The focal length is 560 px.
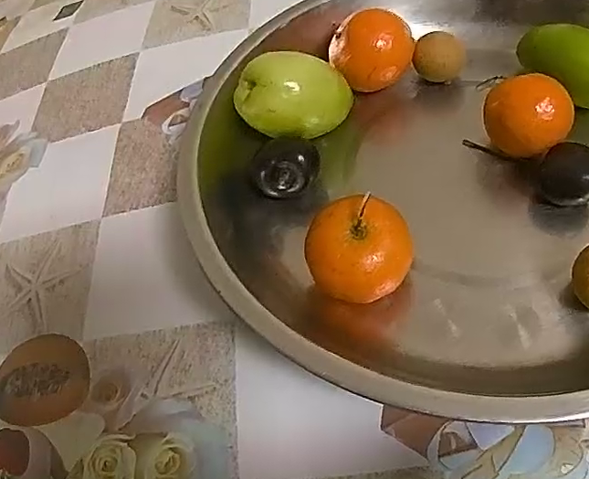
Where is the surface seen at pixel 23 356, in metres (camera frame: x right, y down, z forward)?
(-0.118, 0.044, 0.217)

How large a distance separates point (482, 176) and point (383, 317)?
76mm

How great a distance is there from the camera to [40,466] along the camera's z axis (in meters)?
0.186

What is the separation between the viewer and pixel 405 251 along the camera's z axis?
18.2cm

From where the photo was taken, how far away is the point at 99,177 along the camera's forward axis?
265 mm

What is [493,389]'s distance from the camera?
15.6cm

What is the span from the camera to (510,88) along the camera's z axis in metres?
0.201

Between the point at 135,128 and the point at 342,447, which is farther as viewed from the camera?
the point at 135,128

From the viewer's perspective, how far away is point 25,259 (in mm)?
248

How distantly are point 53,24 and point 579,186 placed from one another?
1.218 feet

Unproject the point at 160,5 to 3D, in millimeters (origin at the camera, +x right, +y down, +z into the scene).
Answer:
(-93, -158, 347)

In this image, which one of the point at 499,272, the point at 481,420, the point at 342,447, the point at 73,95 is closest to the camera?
the point at 481,420

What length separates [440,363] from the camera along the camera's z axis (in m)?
0.177

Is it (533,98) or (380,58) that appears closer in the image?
(533,98)

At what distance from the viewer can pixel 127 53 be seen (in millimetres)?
320

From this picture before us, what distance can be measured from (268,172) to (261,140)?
27 millimetres

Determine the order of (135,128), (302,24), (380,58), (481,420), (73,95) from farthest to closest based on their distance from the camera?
(73,95)
(135,128)
(302,24)
(380,58)
(481,420)

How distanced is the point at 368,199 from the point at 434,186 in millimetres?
46

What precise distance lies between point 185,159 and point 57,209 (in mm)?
91

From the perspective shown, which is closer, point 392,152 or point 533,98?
point 533,98

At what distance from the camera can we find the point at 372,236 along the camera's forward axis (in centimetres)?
17.9

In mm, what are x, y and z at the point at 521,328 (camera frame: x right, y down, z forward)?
(78, 30, 180)

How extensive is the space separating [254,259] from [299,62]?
0.273ft
